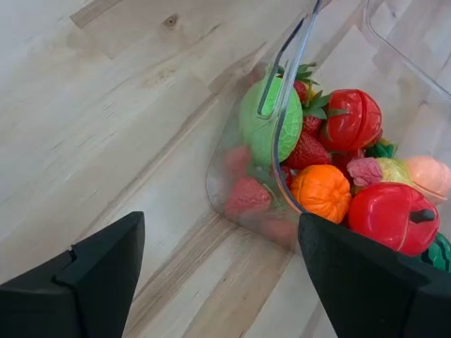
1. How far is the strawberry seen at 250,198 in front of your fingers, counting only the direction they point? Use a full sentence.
Depth-wise, along the approach, the strawberry seen at 250,198 lies in front of the fingers by 10.7 centimeters.
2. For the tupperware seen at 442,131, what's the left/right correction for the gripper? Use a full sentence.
I need to move sideways to line up with the tupperware seen at 442,131, and the move is 30.3 centimeters to the right.
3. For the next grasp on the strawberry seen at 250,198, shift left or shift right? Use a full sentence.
Measured against the claw, the strawberry seen at 250,198 lies right.
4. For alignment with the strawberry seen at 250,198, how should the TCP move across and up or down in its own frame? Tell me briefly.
You'd move 3.0 centimeters to the right and 3.9 centimeters down.
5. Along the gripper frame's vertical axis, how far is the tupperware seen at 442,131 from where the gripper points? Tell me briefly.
Move 2.7 centimeters down.
